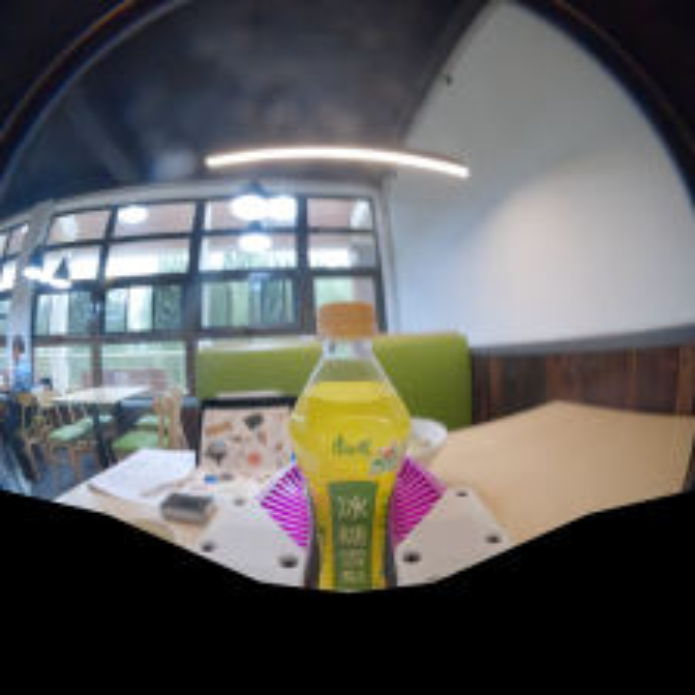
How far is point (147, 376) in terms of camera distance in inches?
100.31

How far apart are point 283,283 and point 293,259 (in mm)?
334

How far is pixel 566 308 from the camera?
3.054 ft

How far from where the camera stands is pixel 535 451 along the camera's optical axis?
437mm

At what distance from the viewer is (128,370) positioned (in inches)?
96.15

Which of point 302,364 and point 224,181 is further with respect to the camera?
point 224,181

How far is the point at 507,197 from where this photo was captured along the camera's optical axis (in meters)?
1.18

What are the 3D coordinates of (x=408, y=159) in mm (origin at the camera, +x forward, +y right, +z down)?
(994, 267, -844)

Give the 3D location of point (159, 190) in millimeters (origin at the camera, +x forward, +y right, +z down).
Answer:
(2410, -2486, -2037)

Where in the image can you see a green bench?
[265,380]

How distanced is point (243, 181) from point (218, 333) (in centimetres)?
198.2

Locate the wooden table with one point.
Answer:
(575, 460)

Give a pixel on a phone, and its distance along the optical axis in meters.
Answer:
(187, 504), 0.309 meters

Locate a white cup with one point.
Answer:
(417, 442)

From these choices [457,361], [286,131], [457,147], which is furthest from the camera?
[286,131]

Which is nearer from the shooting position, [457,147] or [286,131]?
[457,147]

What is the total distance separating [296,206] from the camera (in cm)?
313.0

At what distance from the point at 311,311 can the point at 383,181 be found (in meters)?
1.99

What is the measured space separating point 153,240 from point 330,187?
94.95 inches

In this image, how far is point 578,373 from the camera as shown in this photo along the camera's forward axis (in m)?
0.63

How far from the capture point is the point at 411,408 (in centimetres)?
123.4
